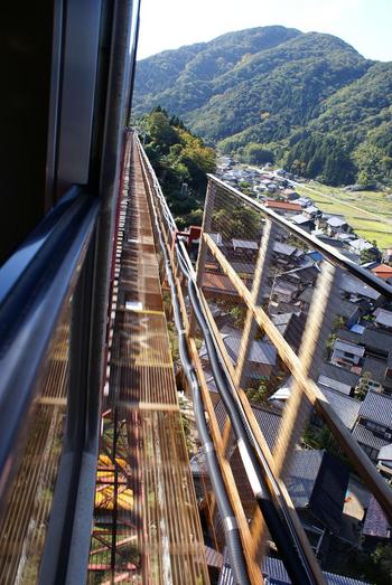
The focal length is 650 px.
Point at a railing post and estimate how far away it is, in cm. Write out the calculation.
Location: (309, 365)
Edge pixels: (280, 474), (332, 266)
Apparent size = √((332 - 280)² + (474 - 266)²) = 214 px
Real size ≈ 85.0 cm
Depth = focal length × real size / apparent size = 650 × 85.0 / 214 = 258.2 cm
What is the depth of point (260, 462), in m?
2.922
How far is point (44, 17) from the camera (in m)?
1.889
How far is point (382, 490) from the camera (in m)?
2.110
